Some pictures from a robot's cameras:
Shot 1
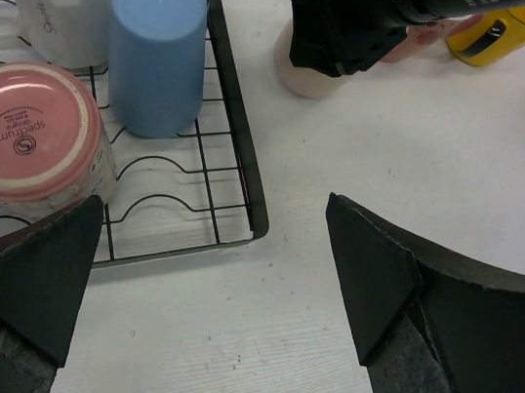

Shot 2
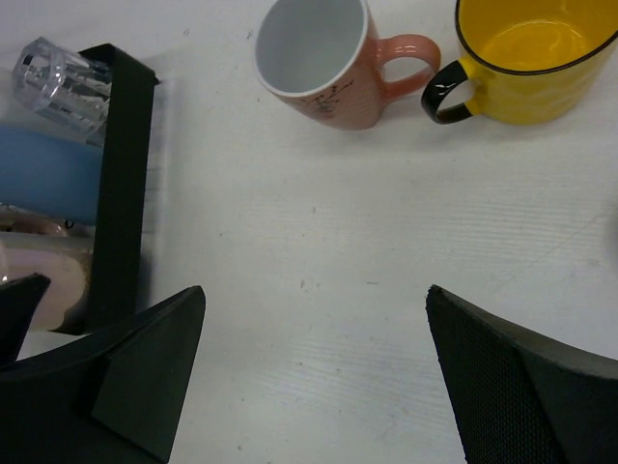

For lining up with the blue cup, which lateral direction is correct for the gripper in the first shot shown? Left.
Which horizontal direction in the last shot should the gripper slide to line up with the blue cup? Left.
